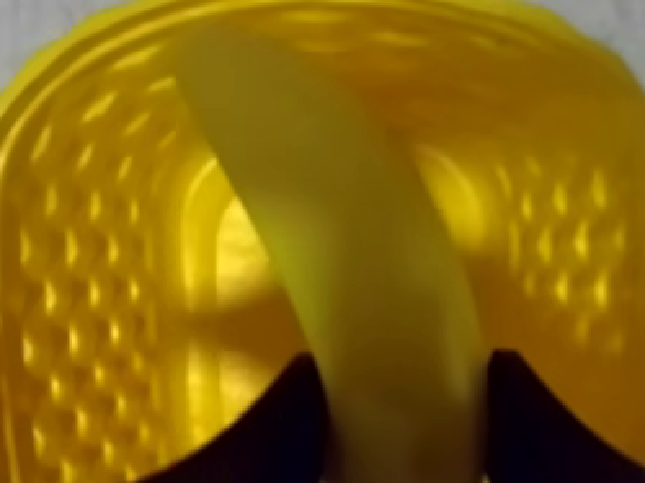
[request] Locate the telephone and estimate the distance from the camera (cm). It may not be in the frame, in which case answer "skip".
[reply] skip
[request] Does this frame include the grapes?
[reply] no
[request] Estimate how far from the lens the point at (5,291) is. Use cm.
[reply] 16.1
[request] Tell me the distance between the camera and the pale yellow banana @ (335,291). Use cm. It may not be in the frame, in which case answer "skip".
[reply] 11.9
